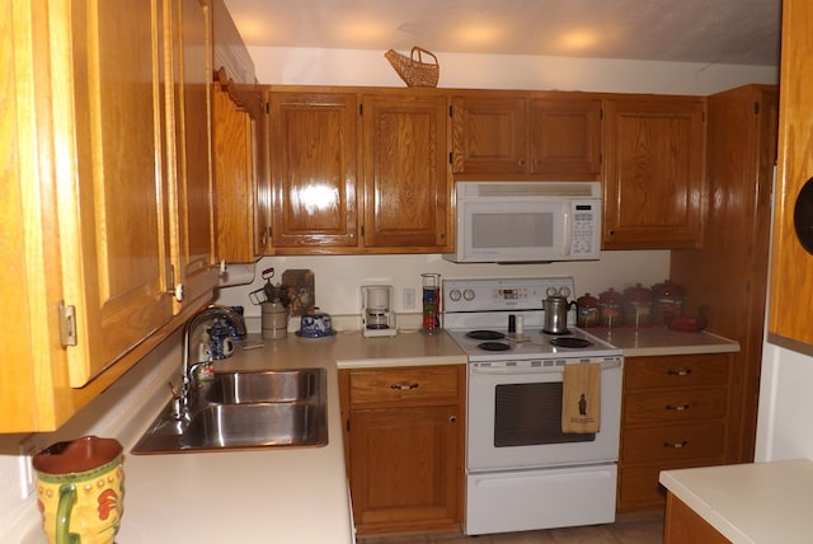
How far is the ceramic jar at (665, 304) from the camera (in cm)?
312.5
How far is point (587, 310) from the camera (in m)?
3.102
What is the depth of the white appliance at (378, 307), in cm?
295.9
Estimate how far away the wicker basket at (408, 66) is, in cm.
276.6
